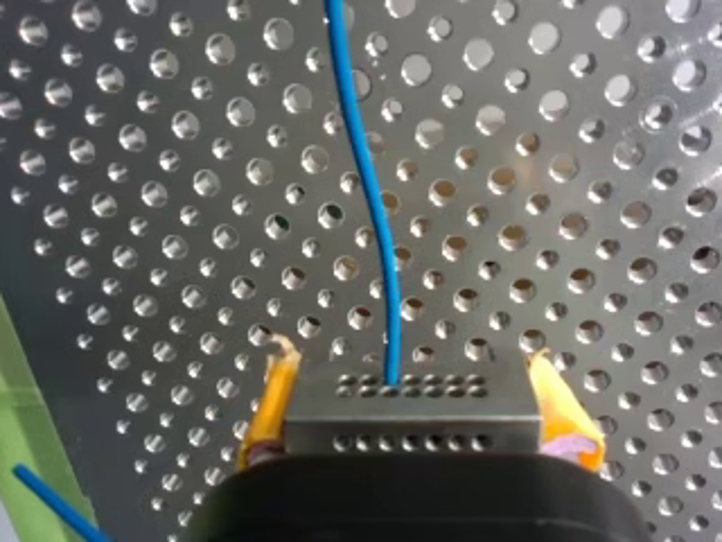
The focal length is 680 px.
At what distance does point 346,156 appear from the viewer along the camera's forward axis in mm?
229

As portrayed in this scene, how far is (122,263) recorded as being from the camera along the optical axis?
0.259m

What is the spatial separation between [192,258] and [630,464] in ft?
0.598

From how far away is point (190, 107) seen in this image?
23.2 cm

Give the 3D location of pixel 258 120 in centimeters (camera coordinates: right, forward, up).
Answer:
(-3.4, 23.0, 5.0)

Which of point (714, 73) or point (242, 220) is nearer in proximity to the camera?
point (714, 73)

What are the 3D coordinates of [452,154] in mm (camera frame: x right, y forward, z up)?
(30, 223, 38)

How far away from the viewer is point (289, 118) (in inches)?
8.96

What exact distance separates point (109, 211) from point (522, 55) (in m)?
0.153

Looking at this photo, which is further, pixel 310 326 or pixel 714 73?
pixel 310 326

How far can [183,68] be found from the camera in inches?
8.97

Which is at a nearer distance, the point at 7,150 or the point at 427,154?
the point at 427,154

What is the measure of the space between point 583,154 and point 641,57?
0.033 meters

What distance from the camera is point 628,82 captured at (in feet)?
0.676

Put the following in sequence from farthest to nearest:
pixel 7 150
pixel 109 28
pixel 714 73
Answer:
pixel 7 150 > pixel 109 28 > pixel 714 73

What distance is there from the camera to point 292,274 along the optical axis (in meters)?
0.253

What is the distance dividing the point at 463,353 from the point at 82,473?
176 millimetres

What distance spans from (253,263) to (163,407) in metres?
0.077

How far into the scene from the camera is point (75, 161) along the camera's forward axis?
9.70 inches

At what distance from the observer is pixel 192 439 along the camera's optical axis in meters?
0.285

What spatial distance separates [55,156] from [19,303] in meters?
0.064

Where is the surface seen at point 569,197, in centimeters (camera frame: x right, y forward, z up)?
(6.9, 22.2, 2.4)

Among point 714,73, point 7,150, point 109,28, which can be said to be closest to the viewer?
point 714,73
